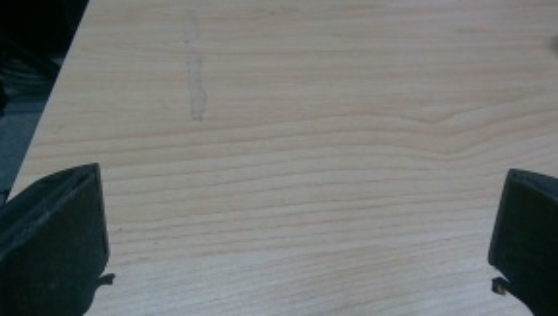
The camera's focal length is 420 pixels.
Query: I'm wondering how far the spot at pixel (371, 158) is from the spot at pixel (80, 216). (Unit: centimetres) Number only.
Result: 14.8
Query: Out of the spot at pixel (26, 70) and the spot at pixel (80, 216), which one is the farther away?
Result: spot at pixel (26, 70)
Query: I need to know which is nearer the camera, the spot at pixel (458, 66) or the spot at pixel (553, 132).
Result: spot at pixel (553, 132)
